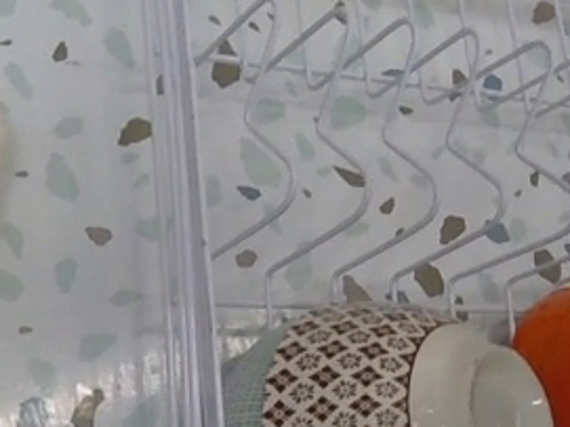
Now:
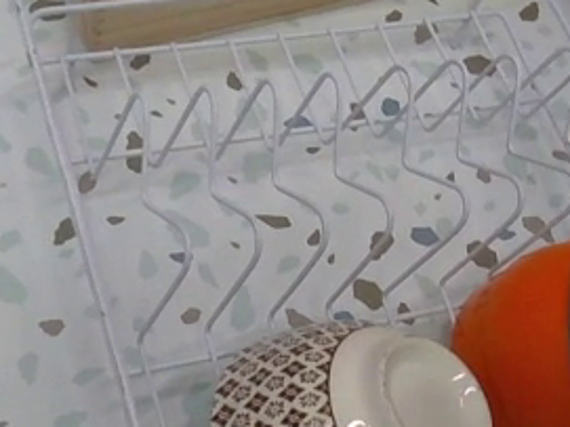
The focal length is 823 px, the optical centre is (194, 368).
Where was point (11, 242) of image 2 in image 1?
[72, 130]
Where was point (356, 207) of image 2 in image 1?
[435, 183]
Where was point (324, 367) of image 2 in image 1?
[408, 357]
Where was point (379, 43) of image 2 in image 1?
[499, 9]
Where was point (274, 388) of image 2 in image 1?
[348, 366]
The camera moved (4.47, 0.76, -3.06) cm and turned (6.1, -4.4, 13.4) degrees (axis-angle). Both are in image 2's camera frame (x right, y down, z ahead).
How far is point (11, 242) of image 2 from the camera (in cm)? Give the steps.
Same point in image 1: (72, 130)
Lens distortion: small
Without the rotation = (72, 130) rotated by (-6.1, 4.4, -13.4) degrees = (98, 250)
Parallax in x = 98 - 11 = 87 px
Pixels from centre = 98 - 194 = -96 px
Depth = (focal length · move right - pixels from centre · move ahead) / parallax = (823 · 4.47 - (-96) · (-3.06)) / 87 = (3678.81 - 293.76) / 87 = 3385.05 / 87 = 38.9 cm
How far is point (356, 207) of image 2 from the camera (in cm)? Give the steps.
Same point in image 1: (435, 183)
Lens distortion: small
Without the rotation = (435, 183) rotated by (-6.1, 4.4, -13.4) degrees = (459, 211)
Parallax in x = 459 - 356 = 103 px
Pixels from centre = 459 - 194 = 265 px
Depth = (focal length · move right - pixels from centre · move ahead) / parallax = (823 · 4.47 - 265 · (-3.06)) / 103 = (3678.81 - (-810.9)) / 103 = 4489.71 / 103 = 43.6 cm
